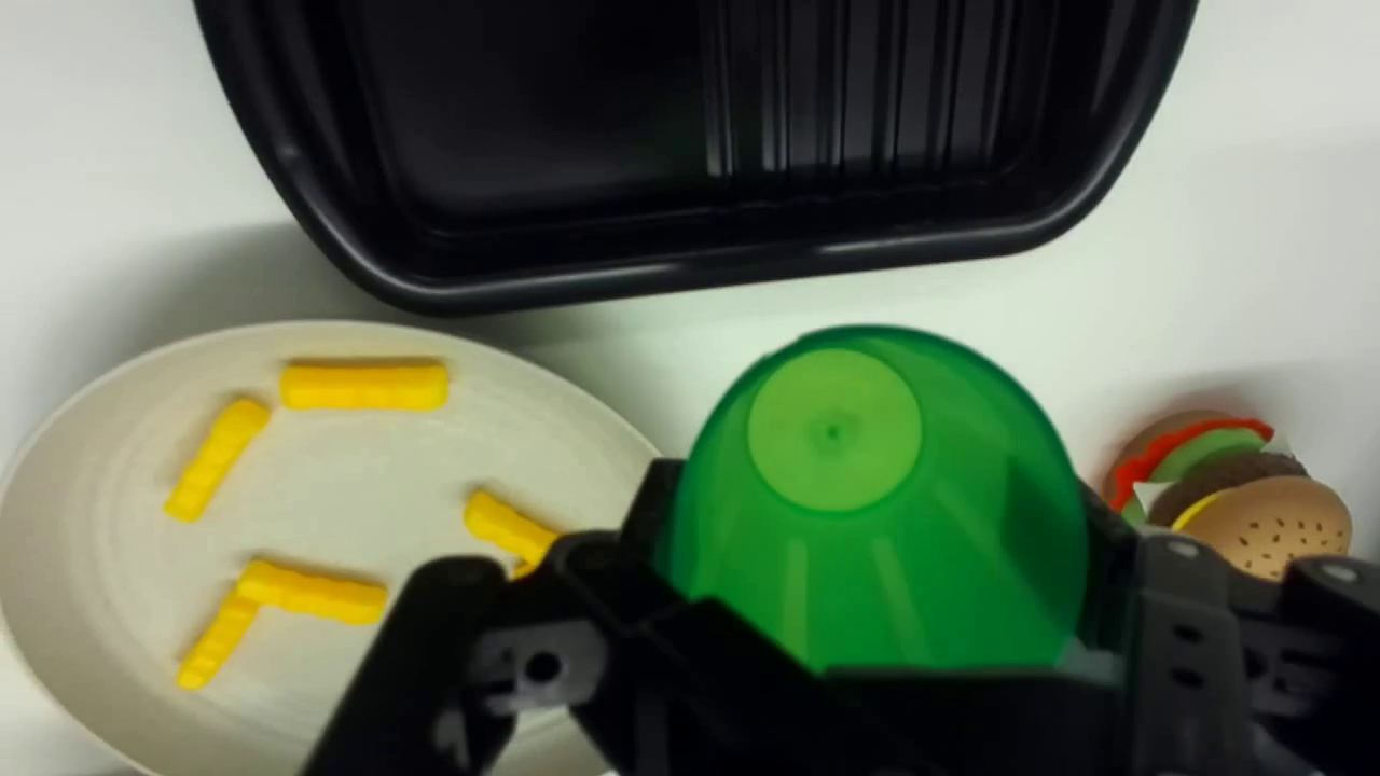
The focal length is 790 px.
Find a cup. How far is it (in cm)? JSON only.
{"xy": [863, 583], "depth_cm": 16.0}
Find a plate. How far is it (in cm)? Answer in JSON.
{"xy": [367, 480], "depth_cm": 29.3}
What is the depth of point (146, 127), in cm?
22.5
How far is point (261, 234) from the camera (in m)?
0.24
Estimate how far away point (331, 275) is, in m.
0.25
